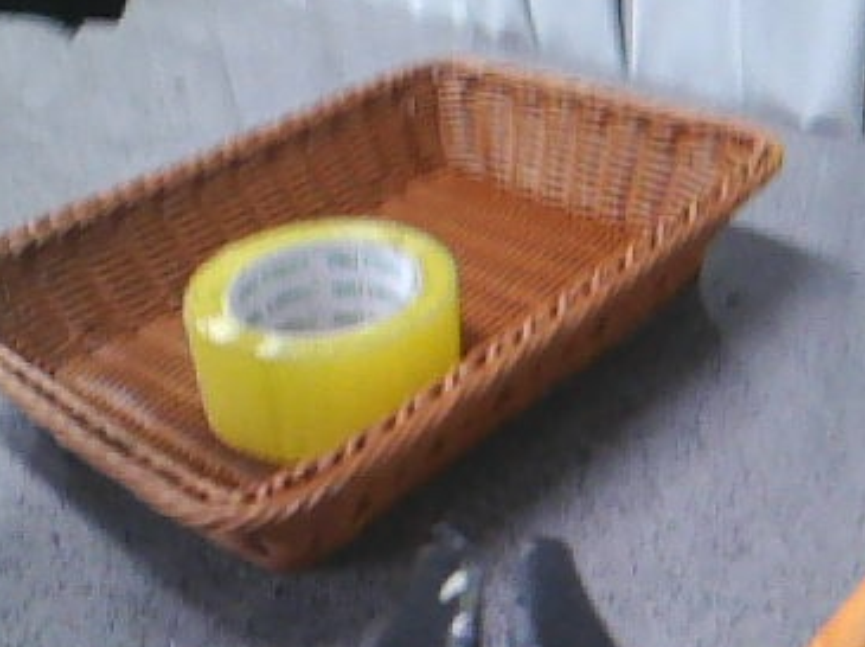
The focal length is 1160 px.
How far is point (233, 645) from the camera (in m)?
0.395
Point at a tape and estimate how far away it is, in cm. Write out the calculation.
Position in the image: (311, 287)
Edge pixels: (196, 364), (457, 306)
Apparent size = sqrt((457 - 196)^2 + (364 - 306)^2) = 267 px
Real size: about 10.4 cm
Distance = focal length * real size / apparent size = 1160 * 10.4 / 267 = 45.2 cm
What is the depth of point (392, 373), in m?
0.434
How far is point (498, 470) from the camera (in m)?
0.463
